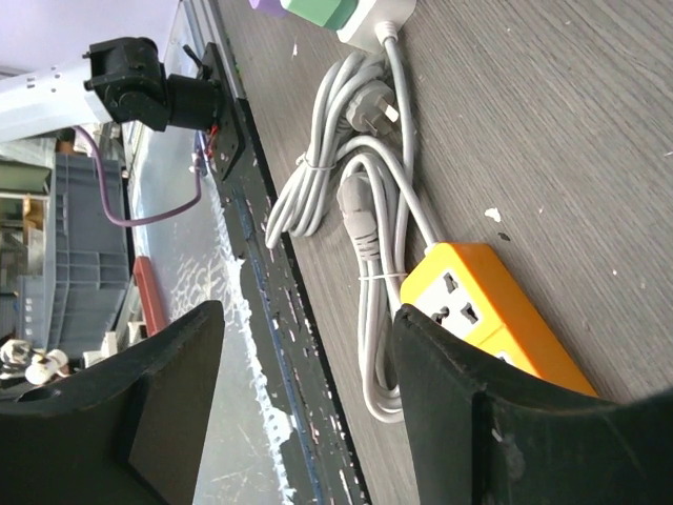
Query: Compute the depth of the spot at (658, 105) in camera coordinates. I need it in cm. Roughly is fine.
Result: Around 19 centimetres
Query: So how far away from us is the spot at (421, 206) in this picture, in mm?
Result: Around 277 millimetres
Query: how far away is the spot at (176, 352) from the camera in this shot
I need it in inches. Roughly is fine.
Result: Around 4 inches
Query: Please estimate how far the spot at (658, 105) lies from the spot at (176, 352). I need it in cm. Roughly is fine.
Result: Around 20 centimetres
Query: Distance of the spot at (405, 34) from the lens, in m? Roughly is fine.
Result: Around 0.31 metres
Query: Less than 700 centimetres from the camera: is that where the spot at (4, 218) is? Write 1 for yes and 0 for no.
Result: 1
